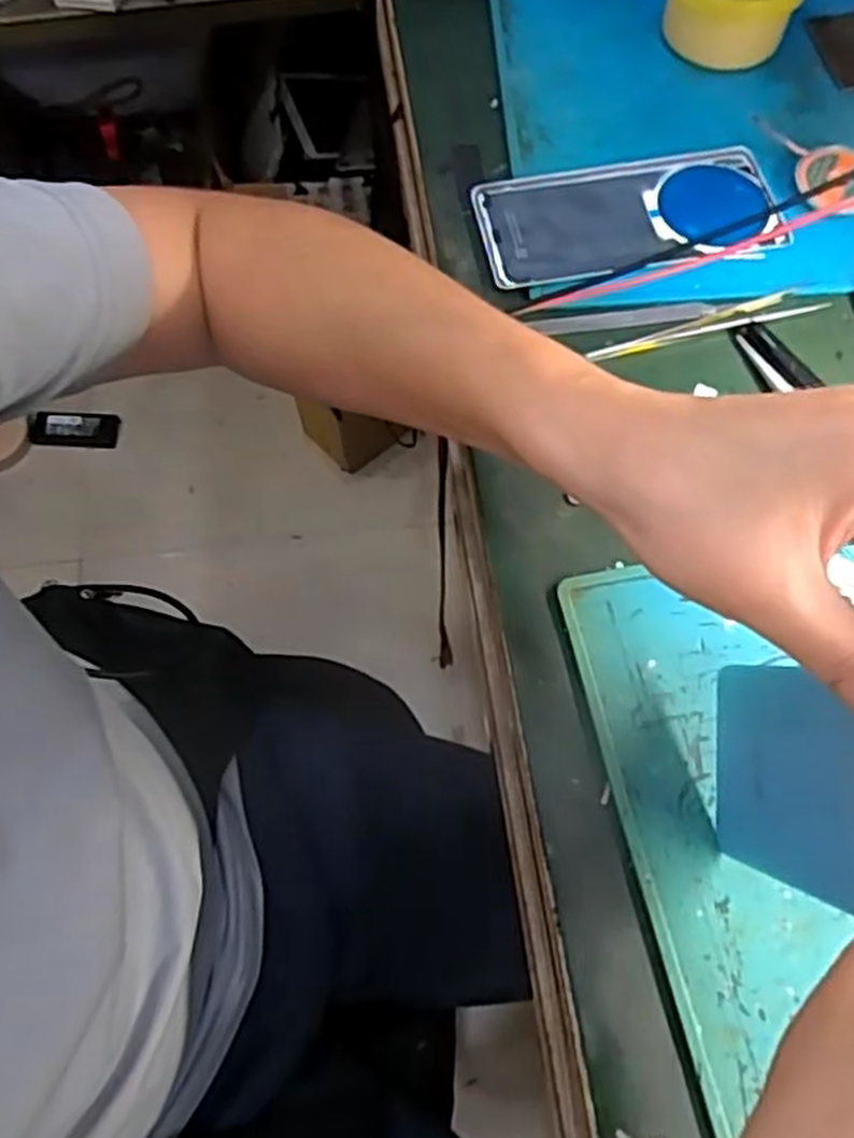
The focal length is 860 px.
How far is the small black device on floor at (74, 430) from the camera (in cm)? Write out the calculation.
Edges: (27, 427), (120, 432)
True size ≈ 14.0 cm
Size in the image = √((120 − 27)² + (432 − 427)²) = 93 px
Distance from the camera = focal length × true size / size in the image = 860 × 14.0 / 93 = 129.5 cm
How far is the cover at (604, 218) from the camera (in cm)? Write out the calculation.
Edges: (483, 242), (772, 200)
True size ≈ 16.0 cm
Size in the image = √((772 − 483)² + (242 − 200)²) = 292 px
Distance from the camera = focal length × true size / size in the image = 860 × 16.0 / 292 = 47.1 cm
